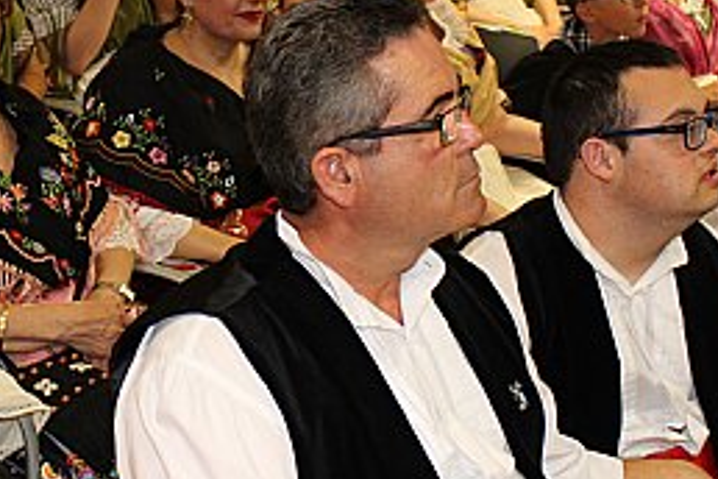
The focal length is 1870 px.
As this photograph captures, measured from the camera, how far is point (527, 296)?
2.95 metres

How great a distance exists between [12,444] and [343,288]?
2.82 ft

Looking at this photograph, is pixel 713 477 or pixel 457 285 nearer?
pixel 457 285

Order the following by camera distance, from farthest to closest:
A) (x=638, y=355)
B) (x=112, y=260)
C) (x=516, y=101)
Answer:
1. (x=516, y=101)
2. (x=112, y=260)
3. (x=638, y=355)

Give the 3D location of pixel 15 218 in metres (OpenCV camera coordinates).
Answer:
(-0.64, -0.04, 3.46)

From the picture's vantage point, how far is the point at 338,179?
7.81 ft

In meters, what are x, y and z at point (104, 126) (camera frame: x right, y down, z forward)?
(-0.53, -0.23, 3.87)

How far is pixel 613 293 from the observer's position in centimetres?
301

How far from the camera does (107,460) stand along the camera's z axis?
306cm

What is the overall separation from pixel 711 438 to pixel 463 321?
715mm

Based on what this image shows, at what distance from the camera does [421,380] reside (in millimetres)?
2441

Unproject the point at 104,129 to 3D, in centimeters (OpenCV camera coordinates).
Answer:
(-53, -23, 387)

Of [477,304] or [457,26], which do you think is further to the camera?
[457,26]

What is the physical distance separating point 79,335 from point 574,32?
2.62m

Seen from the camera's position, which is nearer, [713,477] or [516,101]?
[713,477]

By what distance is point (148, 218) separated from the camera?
378 centimetres

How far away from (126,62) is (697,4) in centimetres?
273

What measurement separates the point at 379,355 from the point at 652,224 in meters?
0.73

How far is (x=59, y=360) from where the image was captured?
3388mm

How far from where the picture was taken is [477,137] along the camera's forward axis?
2.45 m

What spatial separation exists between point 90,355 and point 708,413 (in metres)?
1.10

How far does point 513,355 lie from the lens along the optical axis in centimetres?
259

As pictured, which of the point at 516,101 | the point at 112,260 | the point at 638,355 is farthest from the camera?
the point at 516,101
